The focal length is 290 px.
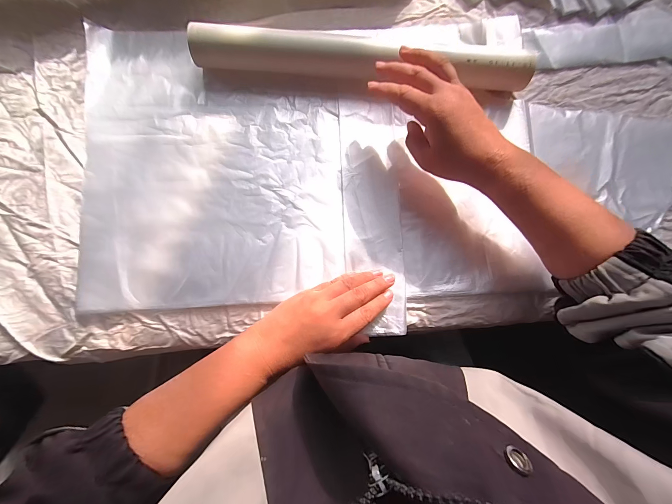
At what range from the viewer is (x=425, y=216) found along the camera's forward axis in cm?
31.9

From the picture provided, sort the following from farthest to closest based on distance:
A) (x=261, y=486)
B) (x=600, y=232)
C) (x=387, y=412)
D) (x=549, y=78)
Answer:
(x=549, y=78)
(x=600, y=232)
(x=261, y=486)
(x=387, y=412)

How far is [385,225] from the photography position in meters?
0.317

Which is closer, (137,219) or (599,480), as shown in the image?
(599,480)

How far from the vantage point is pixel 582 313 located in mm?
234

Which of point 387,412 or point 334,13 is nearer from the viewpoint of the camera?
point 387,412

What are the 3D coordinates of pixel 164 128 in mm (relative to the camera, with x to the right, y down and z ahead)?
(-189, -136, 319)

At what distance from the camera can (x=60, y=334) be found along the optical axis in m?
0.298

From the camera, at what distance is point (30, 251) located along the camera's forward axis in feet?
0.973

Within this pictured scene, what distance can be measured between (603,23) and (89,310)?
675 millimetres

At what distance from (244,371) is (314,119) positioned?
0.885ft

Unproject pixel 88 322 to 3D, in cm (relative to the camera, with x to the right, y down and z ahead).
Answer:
(-25.2, 7.2, 29.5)

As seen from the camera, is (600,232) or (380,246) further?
(380,246)

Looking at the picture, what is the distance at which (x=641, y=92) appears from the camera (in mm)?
346

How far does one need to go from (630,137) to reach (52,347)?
2.217 feet

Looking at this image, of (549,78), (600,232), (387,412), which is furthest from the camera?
(549,78)

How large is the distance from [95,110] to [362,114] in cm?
29.0

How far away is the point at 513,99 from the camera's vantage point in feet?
1.111

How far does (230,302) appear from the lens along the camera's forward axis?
0.302 meters

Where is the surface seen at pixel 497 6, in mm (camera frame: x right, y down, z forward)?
(196, -298, 352)

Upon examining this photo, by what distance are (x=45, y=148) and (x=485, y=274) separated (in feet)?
1.605

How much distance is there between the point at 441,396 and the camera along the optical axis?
13.7 centimetres

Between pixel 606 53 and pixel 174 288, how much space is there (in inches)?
22.41
